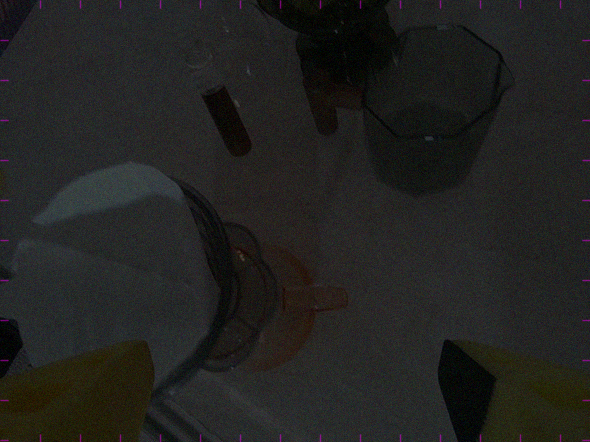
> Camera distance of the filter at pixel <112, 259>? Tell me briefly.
I'd estimate 162 millimetres.
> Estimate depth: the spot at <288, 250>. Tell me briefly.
It's 319 millimetres away.
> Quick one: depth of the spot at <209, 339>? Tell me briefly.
About 139 millimetres from the camera.
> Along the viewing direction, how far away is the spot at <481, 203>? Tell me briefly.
Its depth is about 286 millimetres.
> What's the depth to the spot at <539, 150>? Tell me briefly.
The camera is 284 millimetres from the spot at <539, 150>.
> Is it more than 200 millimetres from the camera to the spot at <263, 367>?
yep
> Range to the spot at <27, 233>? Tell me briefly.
It's 170 millimetres away.
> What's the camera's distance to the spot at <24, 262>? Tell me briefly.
I'd say 162 millimetres.
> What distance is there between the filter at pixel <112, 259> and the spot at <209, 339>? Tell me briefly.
I'd say 62 millimetres.
